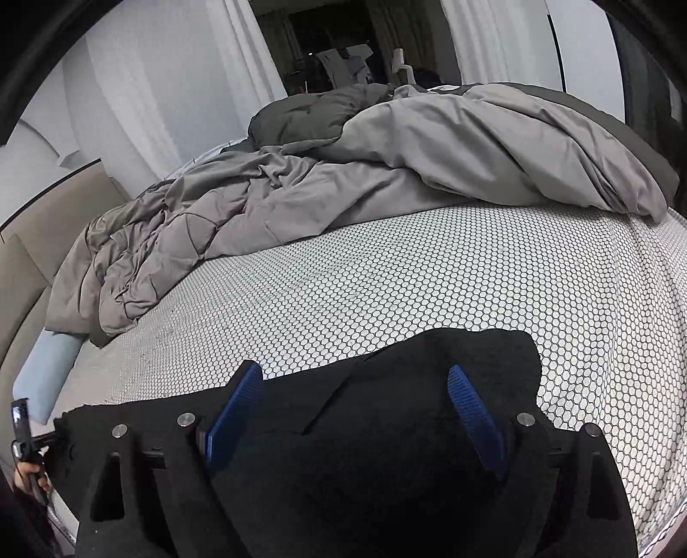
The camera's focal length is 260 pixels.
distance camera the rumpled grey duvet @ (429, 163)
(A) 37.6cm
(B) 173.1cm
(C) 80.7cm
A
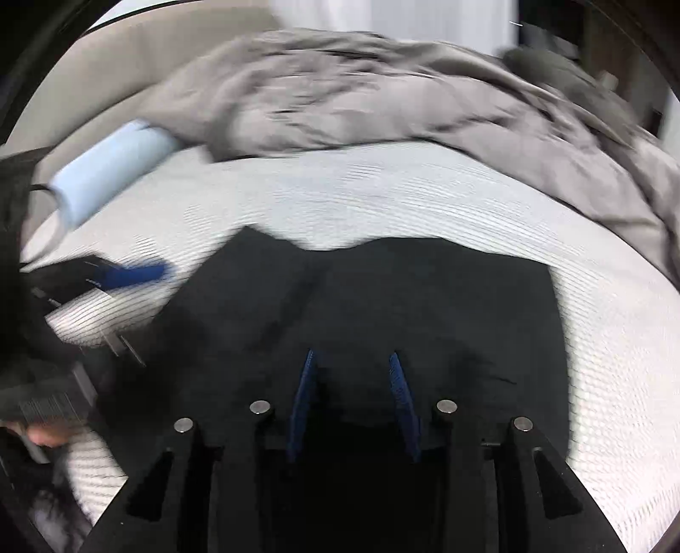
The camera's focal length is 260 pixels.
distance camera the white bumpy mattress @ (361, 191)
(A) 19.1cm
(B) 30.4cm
B
